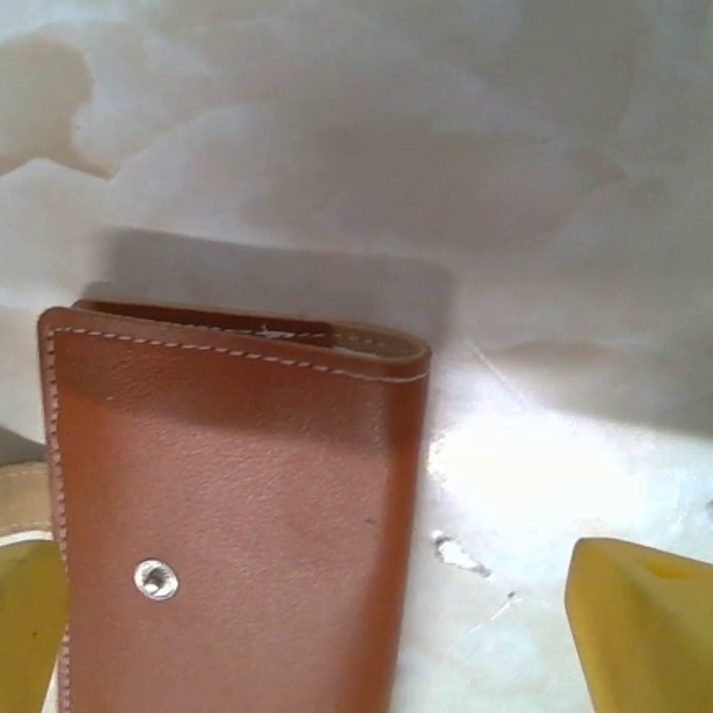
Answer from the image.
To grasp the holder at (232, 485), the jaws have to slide left.
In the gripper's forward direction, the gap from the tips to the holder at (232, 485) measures 2.4 cm.
